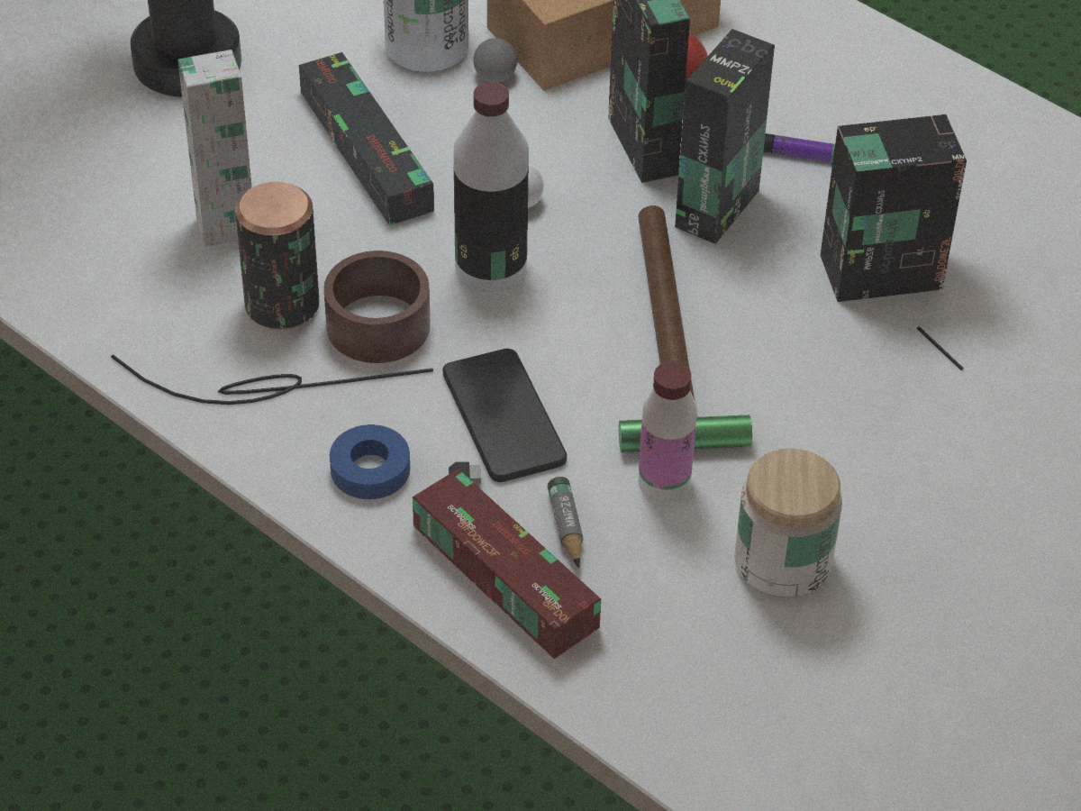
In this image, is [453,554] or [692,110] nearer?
[453,554]

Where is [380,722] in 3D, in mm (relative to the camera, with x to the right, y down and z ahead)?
(-177, 351, 2748)

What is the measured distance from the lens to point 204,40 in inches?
93.47

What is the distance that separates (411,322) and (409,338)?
1.9cm

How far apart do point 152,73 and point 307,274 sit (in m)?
0.352

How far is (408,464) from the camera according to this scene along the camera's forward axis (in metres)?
2.054

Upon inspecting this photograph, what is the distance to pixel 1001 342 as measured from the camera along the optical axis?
2182mm

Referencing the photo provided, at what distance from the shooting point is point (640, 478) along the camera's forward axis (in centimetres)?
205.0

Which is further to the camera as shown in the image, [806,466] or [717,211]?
[717,211]

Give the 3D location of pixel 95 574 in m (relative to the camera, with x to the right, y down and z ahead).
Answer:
(-0.517, 0.197, 2.884)

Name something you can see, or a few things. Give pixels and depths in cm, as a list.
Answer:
- hammer (675,339): 214.3 cm
- box (506,563): 195.3 cm

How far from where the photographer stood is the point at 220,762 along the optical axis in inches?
106.61

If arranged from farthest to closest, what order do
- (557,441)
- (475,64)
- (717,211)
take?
(475,64) → (717,211) → (557,441)

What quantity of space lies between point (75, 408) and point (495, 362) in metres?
1.063

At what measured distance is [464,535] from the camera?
197.2cm

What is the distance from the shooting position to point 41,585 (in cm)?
287.2

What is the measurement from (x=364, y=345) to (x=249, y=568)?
2.675 feet

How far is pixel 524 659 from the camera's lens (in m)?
1.938
